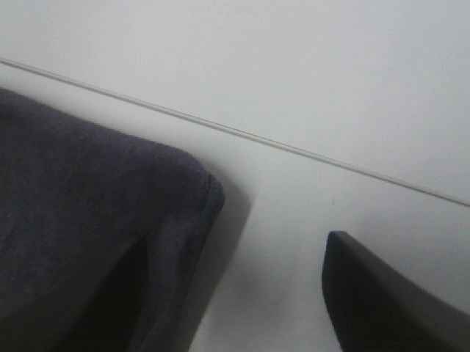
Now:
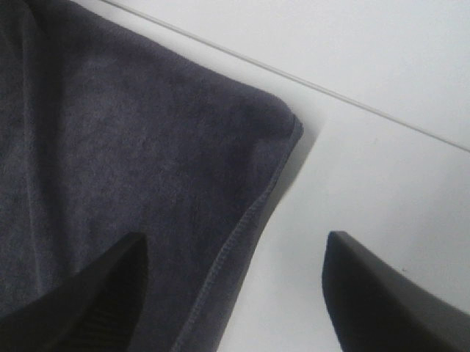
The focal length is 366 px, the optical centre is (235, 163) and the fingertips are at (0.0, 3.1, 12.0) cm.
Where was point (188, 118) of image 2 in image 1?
[64, 196]
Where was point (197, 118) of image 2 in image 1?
[76, 194]
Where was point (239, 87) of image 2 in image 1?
[132, 145]
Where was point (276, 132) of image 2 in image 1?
[187, 204]
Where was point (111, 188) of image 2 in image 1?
out of view
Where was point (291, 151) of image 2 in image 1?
[208, 232]
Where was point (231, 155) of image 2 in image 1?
[129, 245]
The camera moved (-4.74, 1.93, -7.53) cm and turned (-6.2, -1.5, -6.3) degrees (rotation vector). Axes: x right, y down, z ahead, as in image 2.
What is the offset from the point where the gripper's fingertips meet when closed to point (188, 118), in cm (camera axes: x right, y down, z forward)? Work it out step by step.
Same point in image 1: (64, 196)
Lens distortion: small
With the camera's turn undone = (64, 196) rotated by (6.2, 1.5, 6.3) degrees = (75, 138)
Disparity in x = 75 - 188 = -113 px
Pixels from centre = 75 - 235 = -160 px
Depth = (focal length * move right - pixels from centre * move ahead) / disparity = (366 * (-4.74) - (-160) * (-7.53)) / (-113) = (-1734.84 - 1204.8) / (-113) = -2939.64 / (-113) = 26.0 cm
Right of the camera = (x - centre x) * depth / focal length = (188 - 235) * 26.0 / 366 = -3.3 cm
Down from the camera = (y - centre y) * depth / focal length = (118 - 163) * 26.0 / 366 = -3.2 cm
Offset = (right, down, depth) - fingertips = (-3.3, -3.2, 26.0) - (0.0, 3.1, 12.0) = (-3.3, -6.3, 14.0) cm
Between the fingers? no
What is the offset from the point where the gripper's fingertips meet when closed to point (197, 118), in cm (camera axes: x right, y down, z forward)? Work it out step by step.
Same point in image 1: (76, 194)
Lens distortion: small
With the camera's turn undone = (76, 194) rotated by (6.2, 1.5, 6.3) degrees = (87, 137)
Disparity in x = 87 - 197 = -110 px
Pixels from centre = 87 - 235 = -148 px
Depth = (focal length * move right - pixels from centre * move ahead) / disparity = (366 * (-4.74) - (-148) * (-7.53)) / (-110) = (-1734.84 - 1114.44) / (-110) = -2849.28 / (-110) = 25.9 cm
Right of the camera = (x - centre x) * depth / focal length = (197 - 235) * 25.9 / 366 = -2.7 cm
Down from the camera = (y - centre y) * depth / focal length = (118 - 163) * 25.9 / 366 = -3.2 cm
Offset = (right, down, depth) - fingertips = (-2.7, -3.2, 25.9) - (0.0, 3.1, 12.0) = (-2.7, -6.3, 13.9) cm
Between the fingers? no
